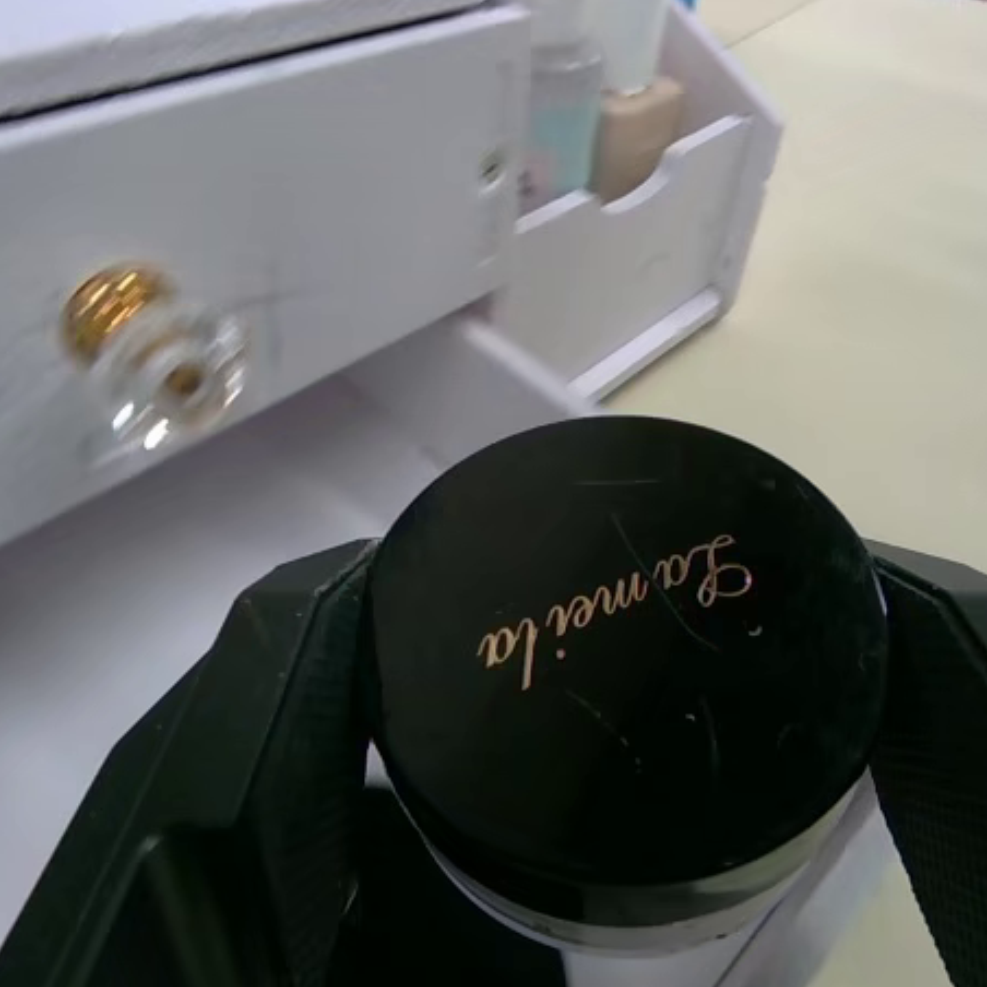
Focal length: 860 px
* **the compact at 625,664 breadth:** 4.6 cm.
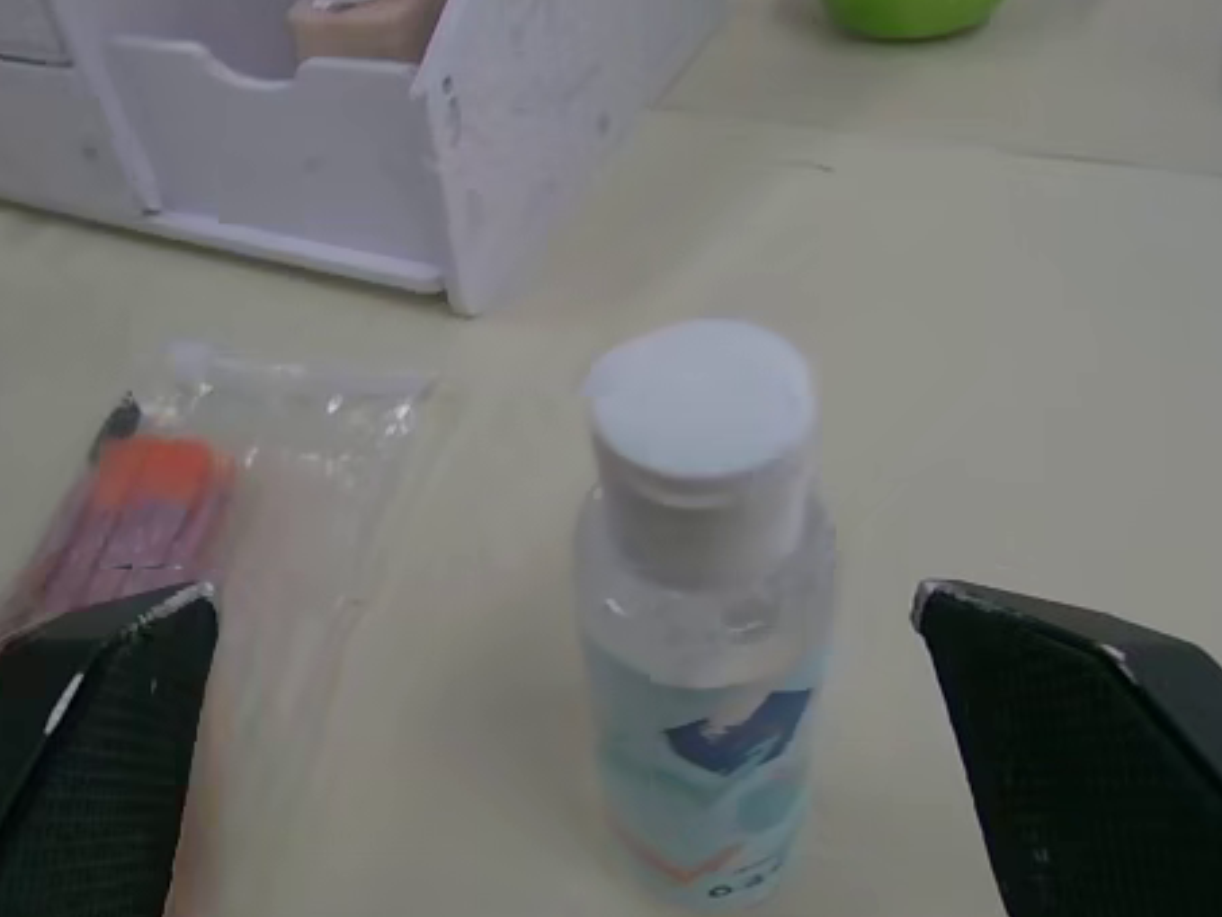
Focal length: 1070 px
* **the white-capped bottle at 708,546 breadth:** 2.9 cm.
